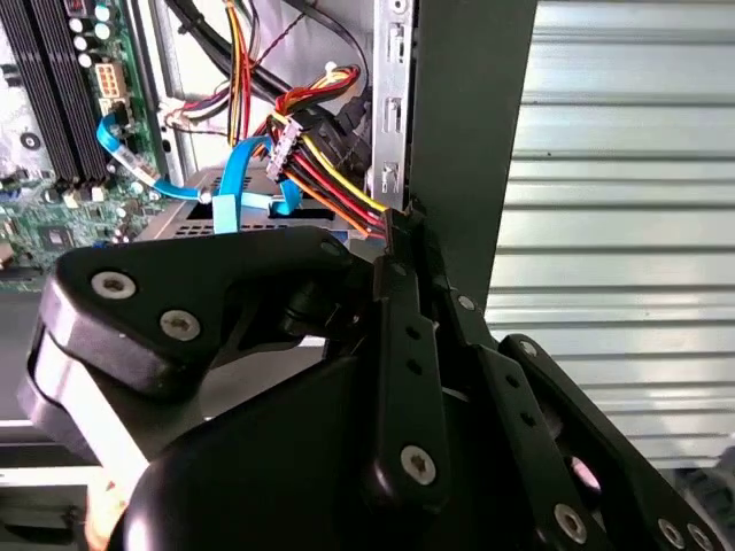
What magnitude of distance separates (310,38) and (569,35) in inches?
6.59

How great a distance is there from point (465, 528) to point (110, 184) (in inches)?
12.76

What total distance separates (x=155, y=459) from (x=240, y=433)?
1.1 centimetres

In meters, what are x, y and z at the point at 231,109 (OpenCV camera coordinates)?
(-0.073, -0.089, 0.247)

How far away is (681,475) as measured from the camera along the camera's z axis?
546mm

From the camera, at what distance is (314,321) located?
0.115 metres

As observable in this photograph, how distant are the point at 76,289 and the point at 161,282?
0.043ft

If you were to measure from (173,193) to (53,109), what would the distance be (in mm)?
100

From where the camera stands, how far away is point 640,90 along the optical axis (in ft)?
1.025

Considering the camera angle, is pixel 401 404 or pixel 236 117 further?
pixel 236 117

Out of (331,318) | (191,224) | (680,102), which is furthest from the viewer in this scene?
(680,102)

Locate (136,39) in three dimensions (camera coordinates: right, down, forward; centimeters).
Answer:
(-14.1, -14.4, 27.6)

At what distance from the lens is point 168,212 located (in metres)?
0.258

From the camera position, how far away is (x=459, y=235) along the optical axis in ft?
0.566

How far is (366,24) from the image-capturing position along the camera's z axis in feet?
0.922

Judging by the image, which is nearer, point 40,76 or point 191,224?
point 191,224

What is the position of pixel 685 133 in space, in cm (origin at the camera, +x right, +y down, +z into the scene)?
(23.4, -10.2, 33.0)

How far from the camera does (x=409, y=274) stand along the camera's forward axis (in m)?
0.122

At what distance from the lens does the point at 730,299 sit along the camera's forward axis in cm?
41.2

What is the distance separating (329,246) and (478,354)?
45mm

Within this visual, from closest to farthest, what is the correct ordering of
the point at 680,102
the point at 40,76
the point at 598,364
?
the point at 40,76
the point at 680,102
the point at 598,364

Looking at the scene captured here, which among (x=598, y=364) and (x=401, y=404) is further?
(x=598, y=364)

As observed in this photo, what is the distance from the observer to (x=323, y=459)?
0.067 metres
